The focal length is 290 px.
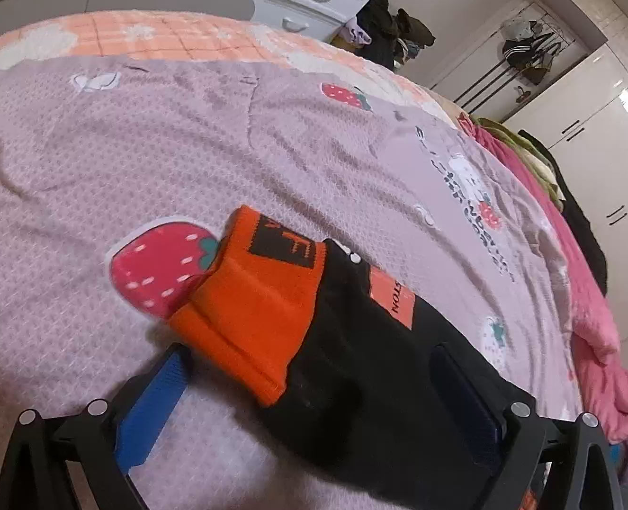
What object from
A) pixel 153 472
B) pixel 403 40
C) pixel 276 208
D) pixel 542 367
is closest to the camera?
pixel 153 472

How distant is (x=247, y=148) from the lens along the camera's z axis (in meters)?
0.163

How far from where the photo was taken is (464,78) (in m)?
2.428

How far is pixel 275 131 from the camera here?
19.2 centimetres

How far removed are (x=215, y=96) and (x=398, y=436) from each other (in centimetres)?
24.5

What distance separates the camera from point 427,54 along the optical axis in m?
2.244

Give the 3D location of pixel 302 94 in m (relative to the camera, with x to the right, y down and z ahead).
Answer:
(-0.009, -0.139, 0.224)

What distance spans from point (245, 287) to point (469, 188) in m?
0.415

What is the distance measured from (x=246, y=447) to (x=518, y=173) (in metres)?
0.934

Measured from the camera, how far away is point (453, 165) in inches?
16.20

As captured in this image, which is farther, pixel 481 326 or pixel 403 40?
pixel 403 40

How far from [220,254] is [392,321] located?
10.2 cm

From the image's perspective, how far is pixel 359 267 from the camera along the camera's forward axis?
164mm

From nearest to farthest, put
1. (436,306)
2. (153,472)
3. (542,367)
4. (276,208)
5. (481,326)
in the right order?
1. (153,472)
2. (276,208)
3. (436,306)
4. (481,326)
5. (542,367)

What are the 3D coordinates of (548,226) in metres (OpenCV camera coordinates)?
(0.538, -0.073, 0.507)

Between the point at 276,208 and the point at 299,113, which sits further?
the point at 299,113

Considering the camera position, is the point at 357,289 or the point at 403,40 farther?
the point at 403,40

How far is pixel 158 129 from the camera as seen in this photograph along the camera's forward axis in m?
0.137

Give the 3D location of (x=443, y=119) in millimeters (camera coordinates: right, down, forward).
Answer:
(299, -316, 578)

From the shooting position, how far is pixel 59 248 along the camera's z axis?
0.085 metres

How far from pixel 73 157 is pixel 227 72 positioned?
15.1 centimetres

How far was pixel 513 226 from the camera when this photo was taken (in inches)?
18.31

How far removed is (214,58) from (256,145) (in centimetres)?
12.4
